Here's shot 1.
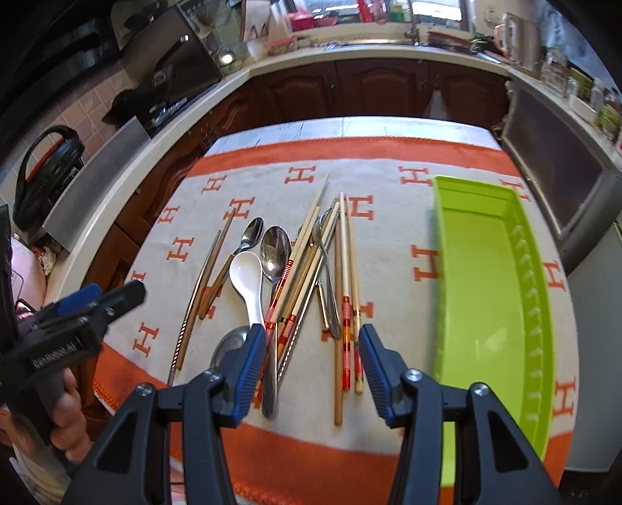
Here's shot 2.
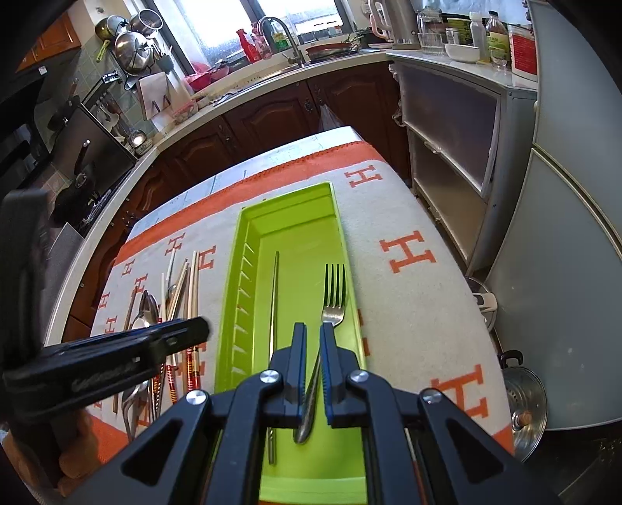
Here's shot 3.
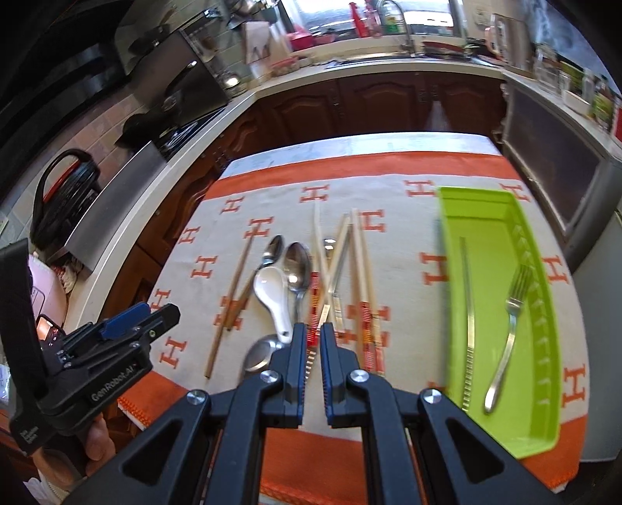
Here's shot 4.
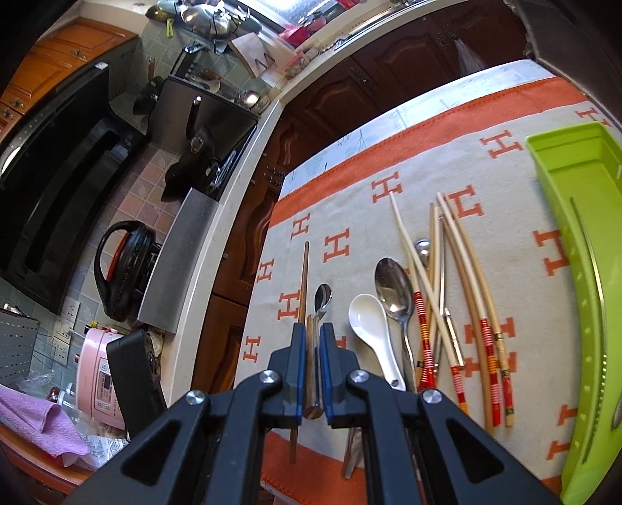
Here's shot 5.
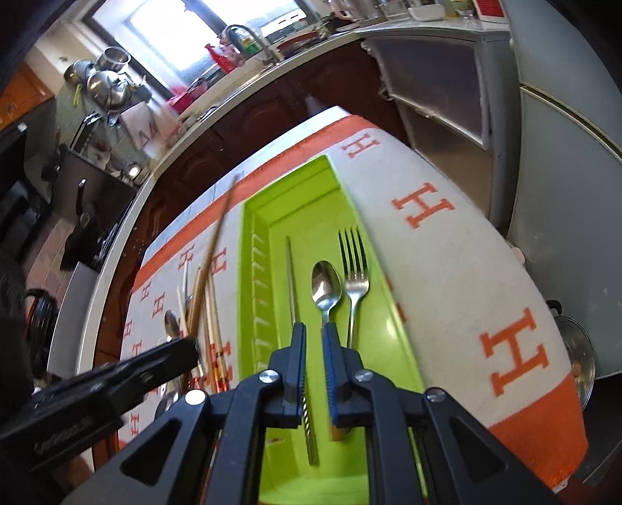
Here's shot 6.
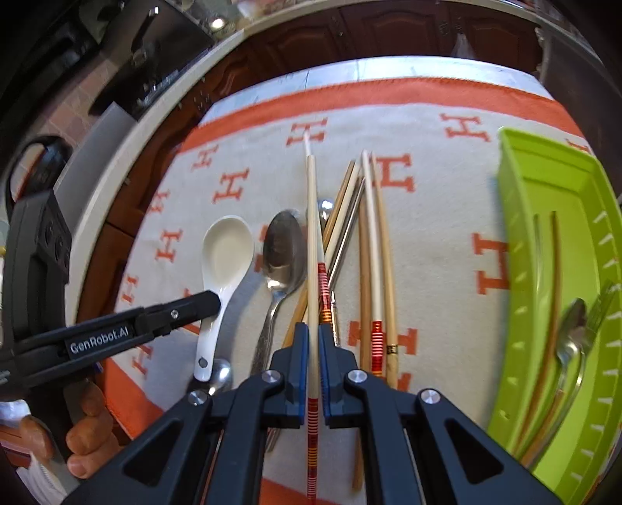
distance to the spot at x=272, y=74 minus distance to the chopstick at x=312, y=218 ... 56 centimetres
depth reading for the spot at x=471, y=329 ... 12 centimetres
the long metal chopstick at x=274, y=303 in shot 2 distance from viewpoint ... 24 centimetres
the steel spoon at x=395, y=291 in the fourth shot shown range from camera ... 22 centimetres
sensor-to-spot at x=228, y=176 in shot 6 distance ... 27 centimetres
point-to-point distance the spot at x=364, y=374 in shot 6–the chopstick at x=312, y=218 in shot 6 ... 10 centimetres
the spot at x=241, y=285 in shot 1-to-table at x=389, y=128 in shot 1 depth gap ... 13 centimetres
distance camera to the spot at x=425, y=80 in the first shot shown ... 62 centimetres
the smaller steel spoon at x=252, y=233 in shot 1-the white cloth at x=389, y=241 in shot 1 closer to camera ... the white cloth
